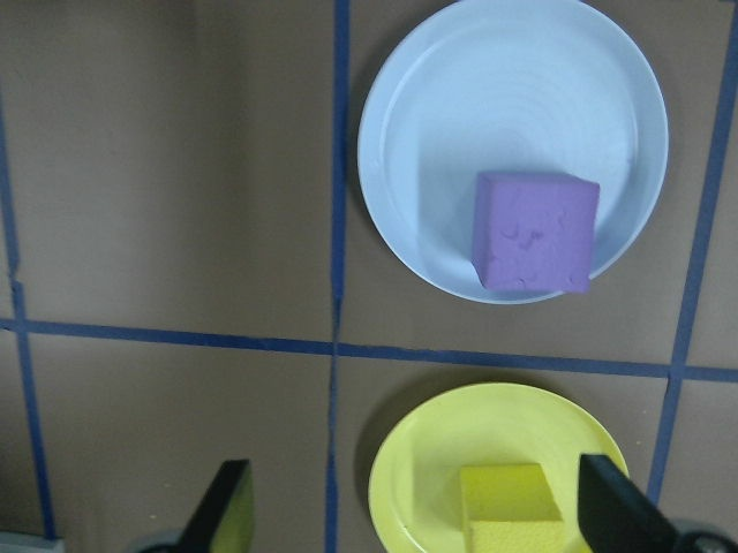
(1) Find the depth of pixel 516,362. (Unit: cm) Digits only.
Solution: 37.5
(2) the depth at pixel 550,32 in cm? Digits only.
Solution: 31.6
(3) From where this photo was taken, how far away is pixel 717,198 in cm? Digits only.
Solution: 33.7
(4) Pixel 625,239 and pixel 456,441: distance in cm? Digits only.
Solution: 18.3
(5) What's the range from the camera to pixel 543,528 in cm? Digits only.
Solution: 33.8
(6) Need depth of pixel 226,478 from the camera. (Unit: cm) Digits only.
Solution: 13.3
